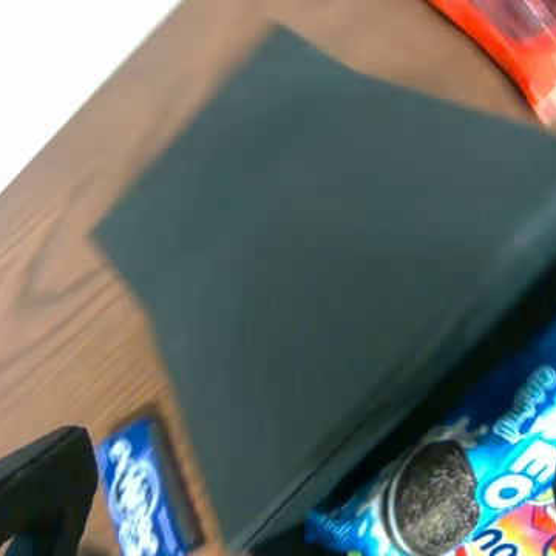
Query: what correction lines the end effector up with the blue wrapper seen at (142, 516)? horizontal and vertical
A) left 94 millimetres, then down 157 millimetres B) right 94 millimetres, then down 157 millimetres C) left 94 millimetres, then up 157 millimetres D) right 94 millimetres, then up 157 millimetres
Result: A) left 94 millimetres, then down 157 millimetres
Query: If the end effector travels 60 millimetres straight along where it's pointed, does it stop short of the blue wrapper seen at (142, 516)?
A) No B) Yes
Result: B) Yes
